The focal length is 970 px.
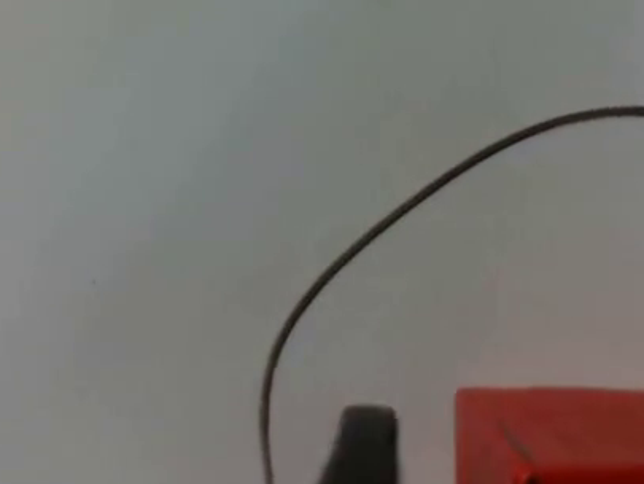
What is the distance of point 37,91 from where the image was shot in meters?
0.15

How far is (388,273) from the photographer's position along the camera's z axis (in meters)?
0.15

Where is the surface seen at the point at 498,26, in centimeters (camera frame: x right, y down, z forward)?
(2.8, -3.4, 15.1)

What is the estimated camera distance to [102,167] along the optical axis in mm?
152

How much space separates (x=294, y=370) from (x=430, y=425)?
0.02m

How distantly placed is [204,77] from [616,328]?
0.07m

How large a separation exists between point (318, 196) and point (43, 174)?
4.3 centimetres

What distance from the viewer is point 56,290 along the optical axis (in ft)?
0.50

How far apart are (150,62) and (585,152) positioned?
0.228ft

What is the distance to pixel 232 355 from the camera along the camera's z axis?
0.496ft

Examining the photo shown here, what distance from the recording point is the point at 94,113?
15.2 centimetres

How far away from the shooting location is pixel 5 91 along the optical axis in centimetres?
15.2

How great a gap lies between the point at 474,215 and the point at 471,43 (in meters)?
0.03

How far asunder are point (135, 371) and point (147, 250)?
19mm

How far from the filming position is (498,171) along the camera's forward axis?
151 mm

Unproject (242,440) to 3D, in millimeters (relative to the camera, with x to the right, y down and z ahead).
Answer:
(-12, 31, 151)

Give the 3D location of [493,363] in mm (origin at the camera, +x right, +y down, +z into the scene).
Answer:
(27, 19, 150)

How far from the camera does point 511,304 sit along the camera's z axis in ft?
0.49
